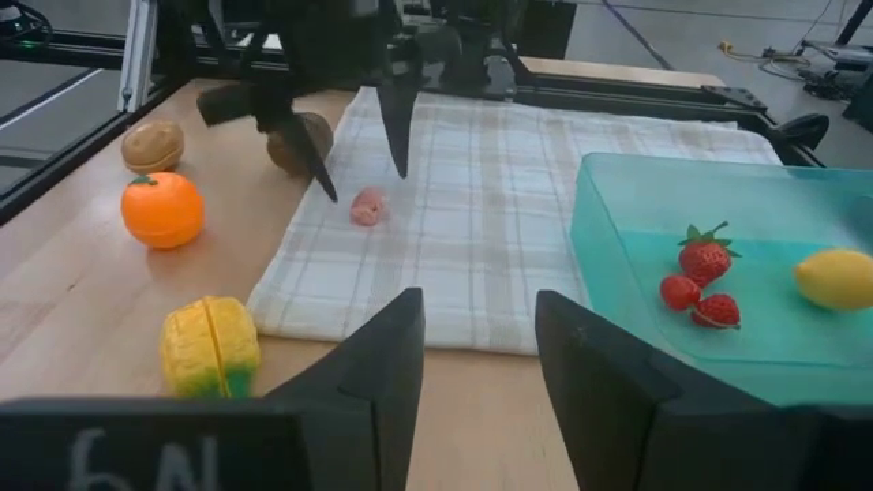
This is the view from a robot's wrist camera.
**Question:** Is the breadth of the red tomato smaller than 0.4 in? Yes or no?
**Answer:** no

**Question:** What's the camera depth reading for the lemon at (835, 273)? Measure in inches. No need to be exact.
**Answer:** roughly 12 in

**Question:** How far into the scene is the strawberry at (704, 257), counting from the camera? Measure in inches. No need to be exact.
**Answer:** roughly 12 in

